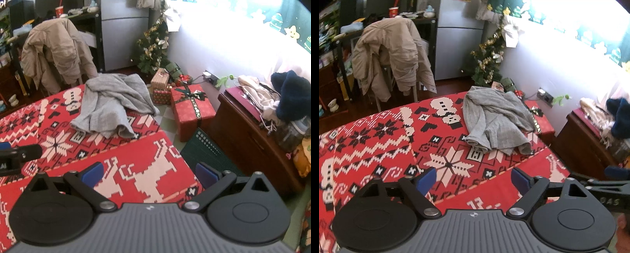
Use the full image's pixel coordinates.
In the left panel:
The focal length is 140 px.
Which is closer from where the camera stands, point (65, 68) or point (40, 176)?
point (40, 176)

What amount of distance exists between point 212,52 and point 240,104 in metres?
0.569

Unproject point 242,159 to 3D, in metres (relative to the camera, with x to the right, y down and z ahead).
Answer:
(0.386, 0.130, 0.503)

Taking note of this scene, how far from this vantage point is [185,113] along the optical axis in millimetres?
817

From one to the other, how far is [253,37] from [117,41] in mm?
1255

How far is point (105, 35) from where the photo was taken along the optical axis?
3.836 ft

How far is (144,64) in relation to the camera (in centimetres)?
127.9

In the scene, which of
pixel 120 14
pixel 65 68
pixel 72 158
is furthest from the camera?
pixel 120 14

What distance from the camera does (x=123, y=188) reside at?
25.1 centimetres

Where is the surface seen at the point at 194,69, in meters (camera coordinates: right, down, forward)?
(0.365, -0.477, 1.055)

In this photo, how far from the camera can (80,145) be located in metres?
0.307

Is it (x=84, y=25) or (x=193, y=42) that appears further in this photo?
(x=84, y=25)

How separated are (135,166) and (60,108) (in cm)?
31.3

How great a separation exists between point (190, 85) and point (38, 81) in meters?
1.209

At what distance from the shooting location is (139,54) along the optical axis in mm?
1396

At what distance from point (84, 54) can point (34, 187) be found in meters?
1.067

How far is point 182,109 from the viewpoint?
0.841 meters

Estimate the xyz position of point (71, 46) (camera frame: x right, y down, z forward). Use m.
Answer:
(-0.506, -0.531, 0.718)

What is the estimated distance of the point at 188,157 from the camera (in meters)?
0.734

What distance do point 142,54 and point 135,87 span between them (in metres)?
0.943

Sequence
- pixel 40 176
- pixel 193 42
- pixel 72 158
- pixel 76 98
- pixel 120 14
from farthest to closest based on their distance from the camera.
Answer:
1. pixel 120 14
2. pixel 193 42
3. pixel 76 98
4. pixel 72 158
5. pixel 40 176

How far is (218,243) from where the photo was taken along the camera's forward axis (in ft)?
0.104
